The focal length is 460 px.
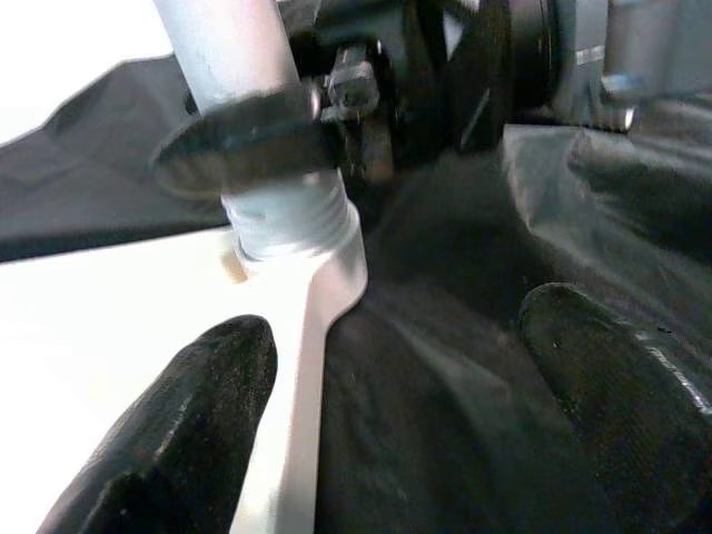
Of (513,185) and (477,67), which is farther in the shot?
(513,185)

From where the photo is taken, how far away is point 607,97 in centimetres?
11.6

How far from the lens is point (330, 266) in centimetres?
18.9

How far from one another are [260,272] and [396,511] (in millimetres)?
106

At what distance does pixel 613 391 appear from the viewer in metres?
0.072

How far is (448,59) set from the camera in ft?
0.380

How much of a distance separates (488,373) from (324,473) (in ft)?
0.234

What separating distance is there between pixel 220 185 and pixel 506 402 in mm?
124

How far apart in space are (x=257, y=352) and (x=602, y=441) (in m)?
0.065

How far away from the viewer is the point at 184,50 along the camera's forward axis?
129 millimetres

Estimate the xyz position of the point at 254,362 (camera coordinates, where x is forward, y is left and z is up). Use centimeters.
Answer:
(8.9, 2.1, -1.9)

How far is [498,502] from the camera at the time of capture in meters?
0.138

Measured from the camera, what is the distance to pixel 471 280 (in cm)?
21.1

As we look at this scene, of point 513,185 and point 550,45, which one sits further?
point 513,185

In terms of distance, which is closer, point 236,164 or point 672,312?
point 236,164

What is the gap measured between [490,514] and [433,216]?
0.151 meters

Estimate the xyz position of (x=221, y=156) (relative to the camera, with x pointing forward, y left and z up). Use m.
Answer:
(0.127, 0.039, 0.031)

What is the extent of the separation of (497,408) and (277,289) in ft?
0.319

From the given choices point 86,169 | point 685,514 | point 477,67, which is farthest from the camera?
point 86,169

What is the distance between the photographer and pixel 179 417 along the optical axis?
0.064 metres

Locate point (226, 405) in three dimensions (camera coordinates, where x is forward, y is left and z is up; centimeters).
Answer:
(7.4, 2.2, -2.3)

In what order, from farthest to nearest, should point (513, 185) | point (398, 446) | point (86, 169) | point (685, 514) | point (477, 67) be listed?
point (86, 169) > point (513, 185) > point (398, 446) > point (477, 67) > point (685, 514)

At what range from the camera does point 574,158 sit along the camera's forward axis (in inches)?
10.22
